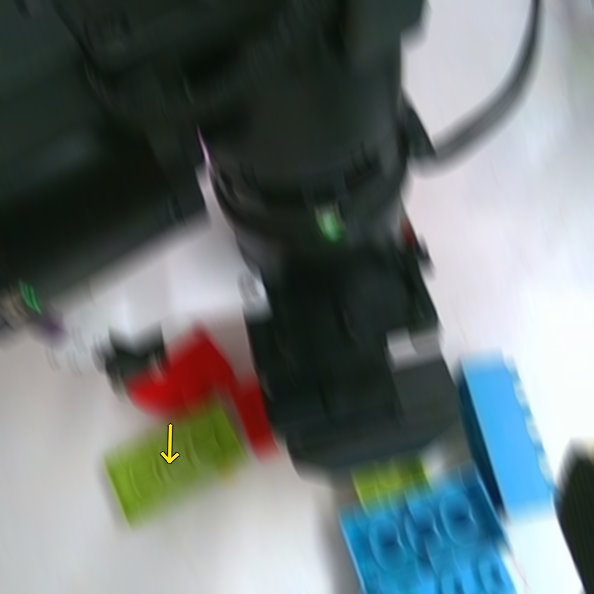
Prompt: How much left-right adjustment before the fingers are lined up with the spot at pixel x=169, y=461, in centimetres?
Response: Left 4.0 centimeters

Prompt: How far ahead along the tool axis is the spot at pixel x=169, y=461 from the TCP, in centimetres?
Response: Approximately 15.0 centimeters

